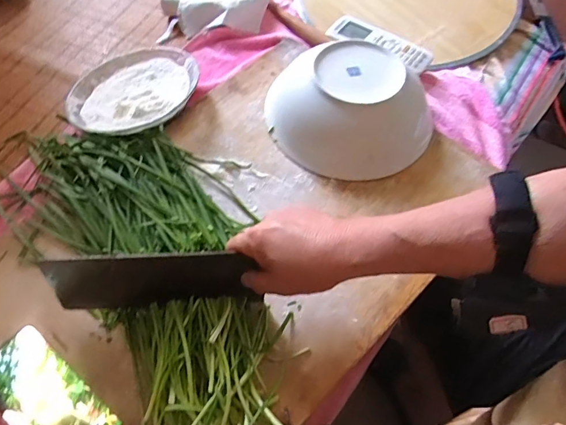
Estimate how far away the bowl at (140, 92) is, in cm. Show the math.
Edge pixels: (64, 114), (199, 73)
Actual size ≈ 19.1 cm
Apparent size = √((199 - 64)² + (114 - 73)²) = 141 px
Focal length ≈ 430 px
Depth = focal length × actual size / apparent size = 430 × 19.1 / 141 = 58.2 cm
